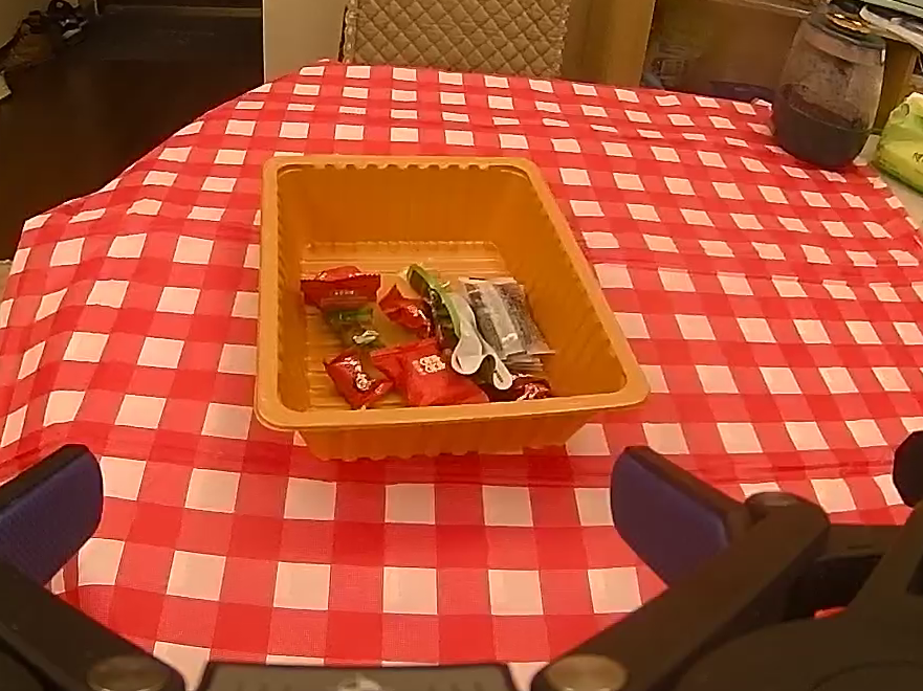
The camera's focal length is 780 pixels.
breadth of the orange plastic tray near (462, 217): 8.4 inches.
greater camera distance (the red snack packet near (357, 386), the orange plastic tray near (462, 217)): The orange plastic tray.
